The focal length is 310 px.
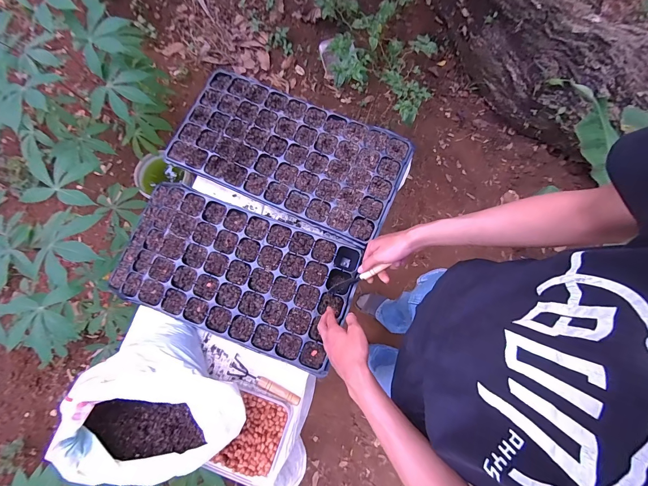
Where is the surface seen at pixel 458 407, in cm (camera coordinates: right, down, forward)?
(15.5, 18.9, 36.2)

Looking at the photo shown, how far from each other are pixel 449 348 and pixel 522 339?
0.370 feet

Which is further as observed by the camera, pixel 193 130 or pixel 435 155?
pixel 435 155

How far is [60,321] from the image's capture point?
79.9cm

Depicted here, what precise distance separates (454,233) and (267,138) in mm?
475

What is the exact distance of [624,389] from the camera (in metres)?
0.208

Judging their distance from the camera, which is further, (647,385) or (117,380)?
(117,380)

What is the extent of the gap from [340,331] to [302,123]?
48.6 centimetres

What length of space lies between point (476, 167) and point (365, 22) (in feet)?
3.443

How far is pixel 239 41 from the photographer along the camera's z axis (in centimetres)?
164.9

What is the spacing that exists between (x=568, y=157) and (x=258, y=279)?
187.9cm

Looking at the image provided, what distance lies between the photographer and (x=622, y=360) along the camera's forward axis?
21.3 cm

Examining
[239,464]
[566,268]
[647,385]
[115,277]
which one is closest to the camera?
[647,385]

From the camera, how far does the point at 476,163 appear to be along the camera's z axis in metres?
1.747

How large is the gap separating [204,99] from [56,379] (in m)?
1.296

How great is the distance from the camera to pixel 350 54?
1008 millimetres

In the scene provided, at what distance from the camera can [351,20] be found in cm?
105.0

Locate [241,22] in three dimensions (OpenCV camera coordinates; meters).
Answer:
(-0.432, -1.160, 1.652)

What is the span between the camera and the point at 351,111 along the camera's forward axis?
1650 mm

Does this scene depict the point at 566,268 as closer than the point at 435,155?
Yes

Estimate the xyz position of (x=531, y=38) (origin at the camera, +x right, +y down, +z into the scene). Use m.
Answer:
(0.983, -0.969, 1.486)

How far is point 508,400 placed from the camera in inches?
12.03

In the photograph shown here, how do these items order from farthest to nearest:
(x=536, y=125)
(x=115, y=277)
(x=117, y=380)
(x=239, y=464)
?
(x=536, y=125)
(x=115, y=277)
(x=239, y=464)
(x=117, y=380)
